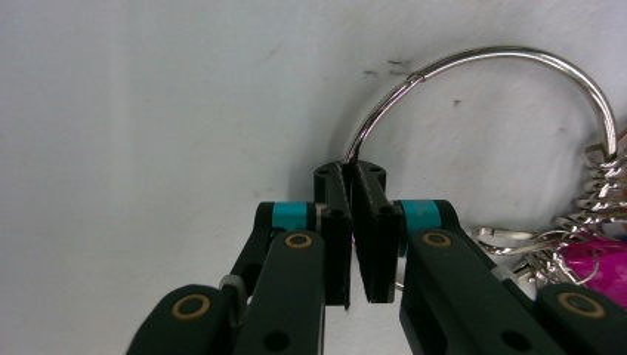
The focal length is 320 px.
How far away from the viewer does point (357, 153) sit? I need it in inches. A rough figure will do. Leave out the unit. 4
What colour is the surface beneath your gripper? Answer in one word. White
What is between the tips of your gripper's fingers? Part of a metal ring
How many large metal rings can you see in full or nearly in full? One
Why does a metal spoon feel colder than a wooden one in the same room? Metal conducts heat away from your hand faster than wood does.
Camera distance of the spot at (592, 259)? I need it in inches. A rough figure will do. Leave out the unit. 4
